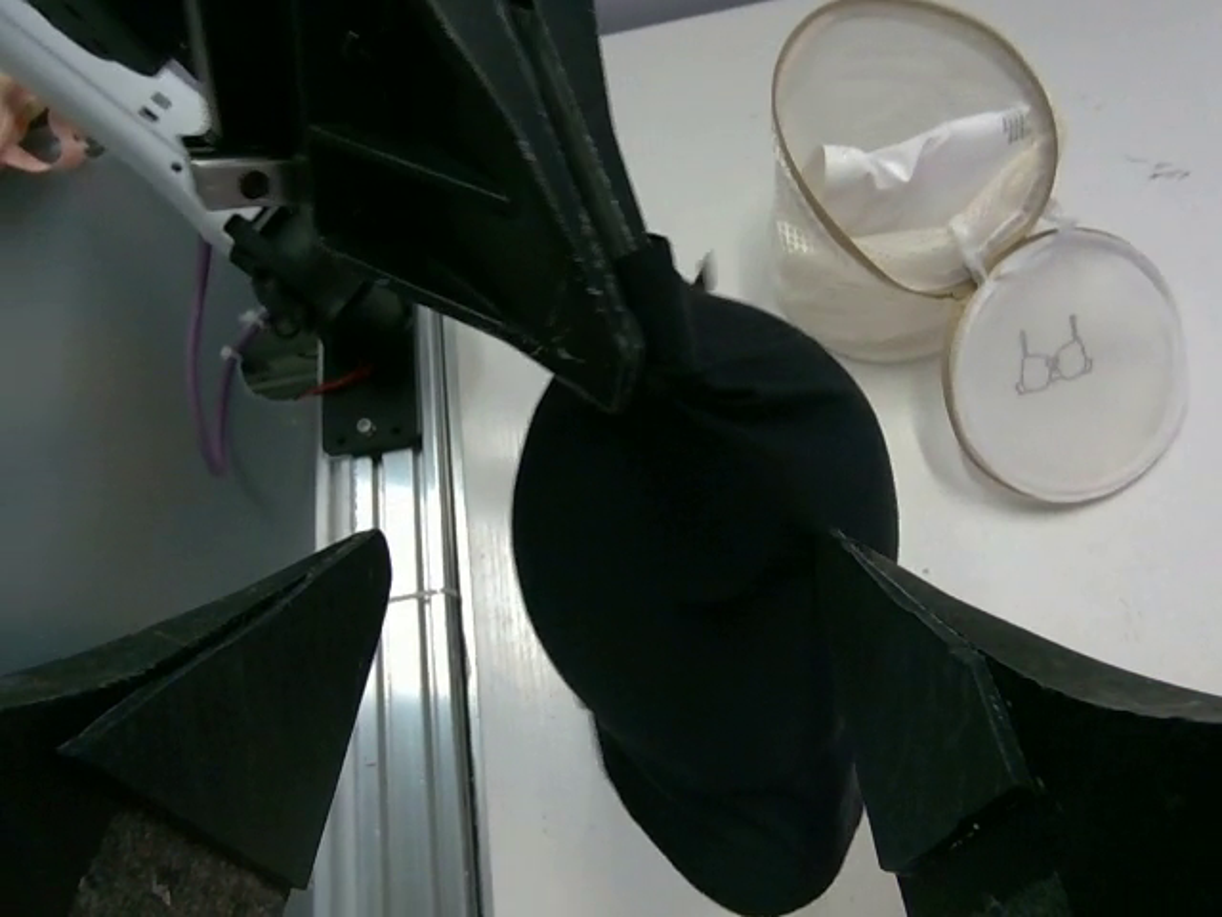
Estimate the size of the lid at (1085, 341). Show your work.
Actual span ≈ 16.1 cm
Edges: (1013, 488), (1132, 249)
Apparent span = sqrt((1132 - 1013)^2 + (488 - 249)^2) = 267 px
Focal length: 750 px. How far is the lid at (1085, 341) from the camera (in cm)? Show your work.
Depth = focal length * actual span / apparent span = 750 * 16.1 / 267 = 45.2 cm
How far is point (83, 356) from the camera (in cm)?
59.1
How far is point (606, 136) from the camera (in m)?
0.123
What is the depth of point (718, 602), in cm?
14.5
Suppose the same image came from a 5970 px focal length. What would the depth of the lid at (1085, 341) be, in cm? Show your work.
Depth = focal length * actual span / apparent span = 5970 * 16.1 / 267 = 360.0 cm
